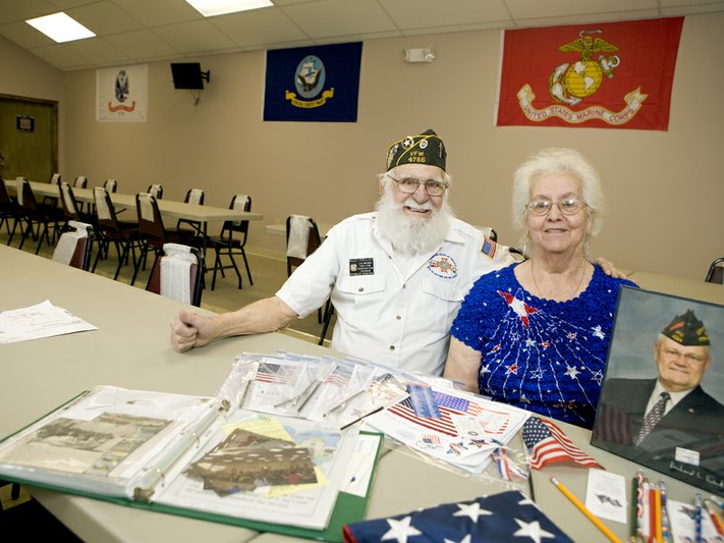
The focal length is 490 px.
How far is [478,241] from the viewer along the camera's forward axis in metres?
2.04

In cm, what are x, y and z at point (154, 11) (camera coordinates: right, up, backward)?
(-316, 395, -732)

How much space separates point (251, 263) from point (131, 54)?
5.19 meters

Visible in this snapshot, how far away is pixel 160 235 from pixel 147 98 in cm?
573

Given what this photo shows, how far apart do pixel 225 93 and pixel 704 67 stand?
22.2 feet

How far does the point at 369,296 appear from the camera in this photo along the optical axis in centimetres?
191

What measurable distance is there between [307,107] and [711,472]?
286 inches

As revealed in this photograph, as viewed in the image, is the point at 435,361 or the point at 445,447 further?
the point at 435,361

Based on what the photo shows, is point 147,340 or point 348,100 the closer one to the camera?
point 147,340

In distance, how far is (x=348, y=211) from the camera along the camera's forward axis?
23.3ft

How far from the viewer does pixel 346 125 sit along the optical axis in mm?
7051

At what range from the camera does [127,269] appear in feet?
20.4

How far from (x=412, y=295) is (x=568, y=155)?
0.73 metres

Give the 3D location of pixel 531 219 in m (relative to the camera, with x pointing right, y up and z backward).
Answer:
(0.56, 0.17, -1.63)

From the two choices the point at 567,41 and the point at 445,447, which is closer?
the point at 445,447

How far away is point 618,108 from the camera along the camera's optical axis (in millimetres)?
5118

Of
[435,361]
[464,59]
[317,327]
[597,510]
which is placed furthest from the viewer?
[464,59]

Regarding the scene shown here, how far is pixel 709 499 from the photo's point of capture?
87 cm

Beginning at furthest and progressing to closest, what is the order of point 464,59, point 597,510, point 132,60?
point 132,60, point 464,59, point 597,510

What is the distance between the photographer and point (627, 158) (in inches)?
203

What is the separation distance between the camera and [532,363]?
1.51 metres

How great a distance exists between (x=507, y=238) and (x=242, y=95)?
5037mm

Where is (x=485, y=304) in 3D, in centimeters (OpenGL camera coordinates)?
(40, -11, -161)
